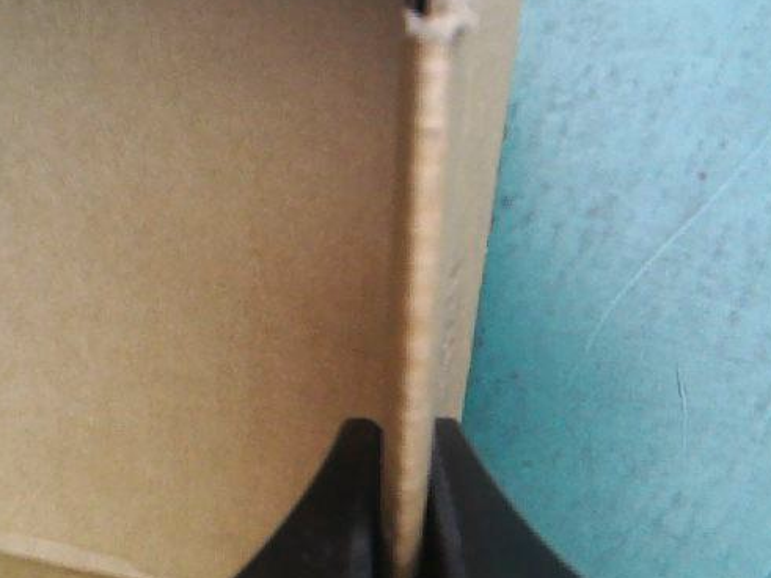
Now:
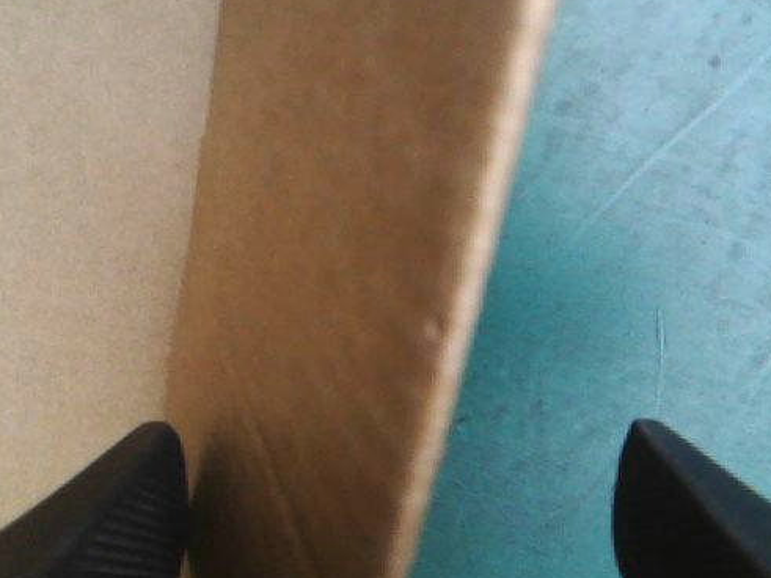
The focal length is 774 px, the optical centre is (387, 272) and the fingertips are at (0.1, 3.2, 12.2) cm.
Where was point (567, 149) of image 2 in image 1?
[597, 244]
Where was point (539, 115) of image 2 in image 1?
[574, 219]
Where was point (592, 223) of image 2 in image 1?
[620, 299]
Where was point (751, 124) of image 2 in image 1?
[734, 220]
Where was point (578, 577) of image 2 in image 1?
out of view
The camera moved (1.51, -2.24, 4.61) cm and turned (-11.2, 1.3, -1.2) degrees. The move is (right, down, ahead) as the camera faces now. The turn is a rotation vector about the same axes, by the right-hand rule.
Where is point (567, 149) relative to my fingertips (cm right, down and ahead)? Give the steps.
In image 1: (597, 244)
Lens distortion: small
Without the rotation = (597, 244) rotated by (11.2, -1.3, 1.2) degrees = (586, 94)
Shift in y = 94 - 149 = -55 px
Pixels from centre = 94 - 272 = -178 px
Depth = (focal length × move down - pixels from centre × move ahead) / shift = (774 × (-2.24) - (-178) × 4.61) / (-55) = (-1733.76 - (-820.58)) / (-55) = -913.18 / (-55) = 16.6 cm
Right of the camera = (x - centre x) × depth / focal length = (567 - 387) × 16.6 / 774 = 3.9 cm
Down from the camera = (y - centre y) × depth / focal length = (149 - 272) × 16.6 / 774 = -2.6 cm
From the fingertips = (right, down, depth) - fingertips = (3.9, -2.6, 16.6) - (0.1, 3.2, 12.2) = (3.8, -5.8, 4.4) cm
Between the fingers? no
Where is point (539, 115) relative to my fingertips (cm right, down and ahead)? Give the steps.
In image 1: (574, 219)
Lens distortion: small
Without the rotation = (574, 219) rotated by (11.2, -1.3, 1.2) degrees = (564, 68)
Shift in y = 68 - 115 = -47 px
Pixels from centre = 68 - 272 = -204 px
Depth = (focal length × move down - pixels from centre × move ahead) / shift = (774 × (-2.24) - (-204) × 4.61) / (-47) = (-1733.76 - (-940.44)) / (-47) = -793.32 / (-47) = 16.9 cm
Right of the camera = (x - centre x) × depth / focal length = (539 - 387) × 16.9 / 774 = 3.3 cm
Down from the camera = (y - centre y) × depth / focal length = (115 - 272) × 16.9 / 774 = -3.4 cm
From the fingertips = (right, down, depth) - fingertips = (3.3, -3.4, 16.9) - (0.1, 3.2, 12.2) = (3.2, -6.6, 4.7) cm
Between the fingers? no
